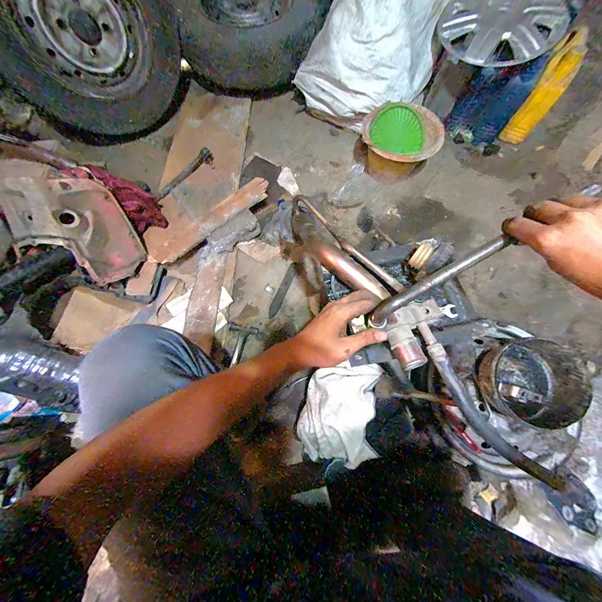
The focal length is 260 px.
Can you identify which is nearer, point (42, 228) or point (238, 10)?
point (42, 228)

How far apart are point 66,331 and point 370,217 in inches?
38.05

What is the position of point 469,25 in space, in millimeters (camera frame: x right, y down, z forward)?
(513, -837, 800)

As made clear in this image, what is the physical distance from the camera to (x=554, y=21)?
2.500ft

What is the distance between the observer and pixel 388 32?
2.545 ft

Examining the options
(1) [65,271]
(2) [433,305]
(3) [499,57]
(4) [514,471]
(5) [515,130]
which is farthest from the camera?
(5) [515,130]

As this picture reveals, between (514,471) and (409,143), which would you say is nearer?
(514,471)

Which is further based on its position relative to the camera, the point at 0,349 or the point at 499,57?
the point at 499,57

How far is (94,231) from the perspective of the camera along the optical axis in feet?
2.283

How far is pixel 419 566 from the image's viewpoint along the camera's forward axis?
16.32 inches

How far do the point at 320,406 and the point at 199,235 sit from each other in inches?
22.59

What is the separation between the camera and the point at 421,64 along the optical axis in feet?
2.933

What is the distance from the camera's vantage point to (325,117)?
959 mm

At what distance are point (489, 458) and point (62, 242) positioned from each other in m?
1.196

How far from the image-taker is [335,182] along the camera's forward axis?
96.6cm

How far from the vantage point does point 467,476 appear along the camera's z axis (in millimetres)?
575

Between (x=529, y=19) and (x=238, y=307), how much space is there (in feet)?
3.937

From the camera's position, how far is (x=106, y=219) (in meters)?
0.705

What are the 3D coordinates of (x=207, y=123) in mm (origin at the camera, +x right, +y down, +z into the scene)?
(-312, -593, 880)

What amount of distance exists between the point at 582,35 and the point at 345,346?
1.264 meters

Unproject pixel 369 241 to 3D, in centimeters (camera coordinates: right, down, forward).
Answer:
(23.9, -20.5, 91.7)

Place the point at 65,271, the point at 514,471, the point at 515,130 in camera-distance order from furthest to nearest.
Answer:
the point at 515,130 > the point at 65,271 > the point at 514,471

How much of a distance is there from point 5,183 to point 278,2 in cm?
95.7
